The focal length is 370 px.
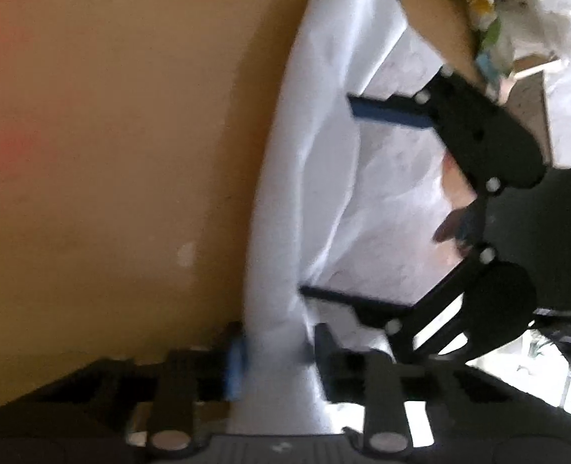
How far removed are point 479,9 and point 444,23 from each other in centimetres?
8.0

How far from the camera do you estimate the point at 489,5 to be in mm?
323

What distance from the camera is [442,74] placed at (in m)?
0.186

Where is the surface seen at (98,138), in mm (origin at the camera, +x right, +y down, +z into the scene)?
(-71, -36, 125)

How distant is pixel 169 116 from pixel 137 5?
0.054 m

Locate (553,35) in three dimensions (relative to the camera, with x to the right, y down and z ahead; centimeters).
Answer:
(35.1, -26.1, 33.8)

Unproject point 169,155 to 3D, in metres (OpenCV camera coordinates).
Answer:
(-0.047, -0.031, 0.144)

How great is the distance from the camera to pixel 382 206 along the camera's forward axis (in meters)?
0.222

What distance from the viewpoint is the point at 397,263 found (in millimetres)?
236

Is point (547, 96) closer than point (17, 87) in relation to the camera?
No

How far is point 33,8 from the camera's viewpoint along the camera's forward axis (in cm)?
10.0

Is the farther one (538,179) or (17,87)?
(538,179)

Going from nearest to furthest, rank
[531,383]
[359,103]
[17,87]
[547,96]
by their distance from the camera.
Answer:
1. [17,87]
2. [359,103]
3. [547,96]
4. [531,383]

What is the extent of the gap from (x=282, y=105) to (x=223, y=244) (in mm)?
69

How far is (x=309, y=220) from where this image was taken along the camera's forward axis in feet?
0.562

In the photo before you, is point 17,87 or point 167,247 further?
point 167,247

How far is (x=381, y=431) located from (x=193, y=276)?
0.110 m

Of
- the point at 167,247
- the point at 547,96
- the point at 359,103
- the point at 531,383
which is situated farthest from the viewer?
the point at 531,383

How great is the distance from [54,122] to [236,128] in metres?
0.081

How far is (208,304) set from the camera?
0.158 m

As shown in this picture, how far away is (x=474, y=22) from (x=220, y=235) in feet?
1.416

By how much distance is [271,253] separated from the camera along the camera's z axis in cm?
15.2

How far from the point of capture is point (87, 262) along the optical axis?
0.406ft
